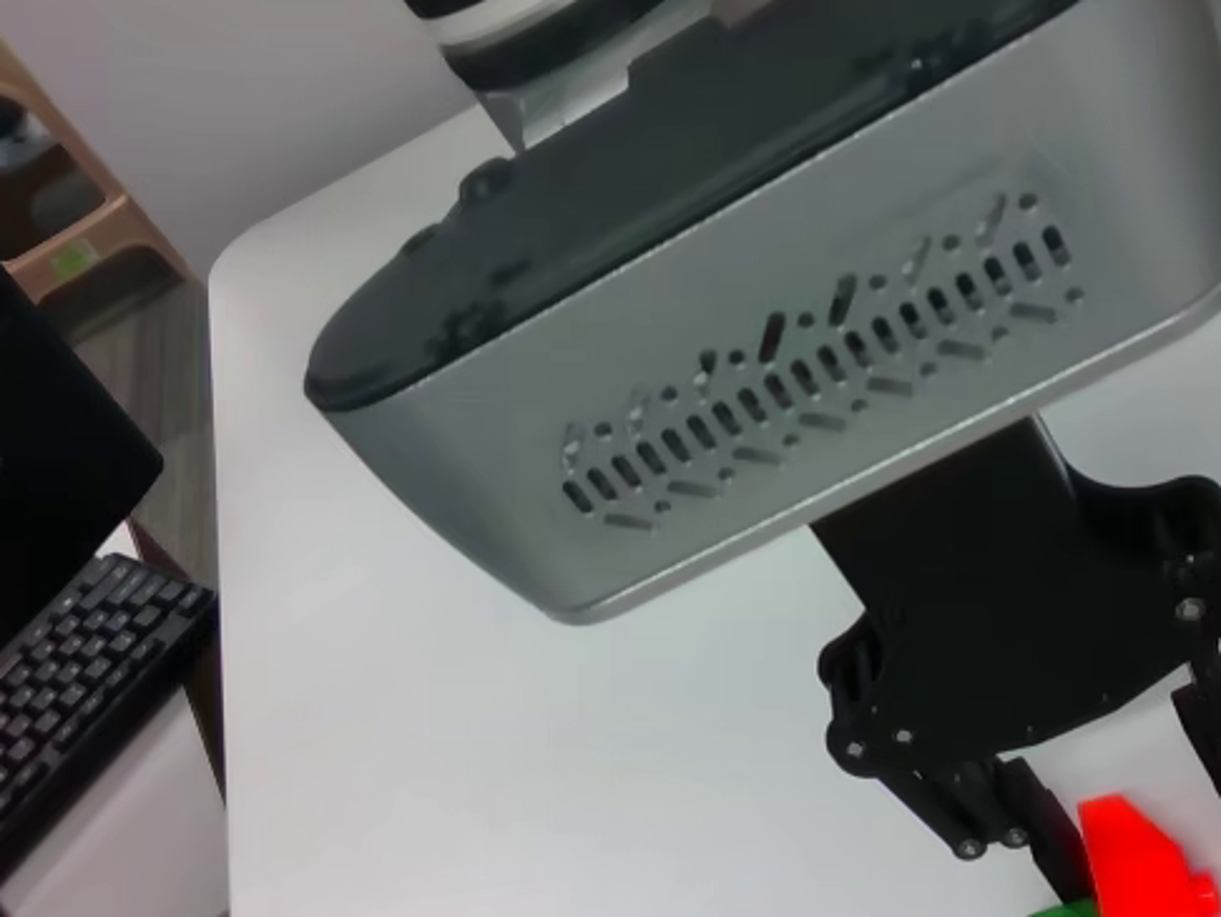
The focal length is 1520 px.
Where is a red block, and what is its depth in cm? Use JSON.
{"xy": [1149, 875], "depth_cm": 31.5}
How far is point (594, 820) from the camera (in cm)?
39.9
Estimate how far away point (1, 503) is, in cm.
73.7
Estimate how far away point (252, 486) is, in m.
0.560
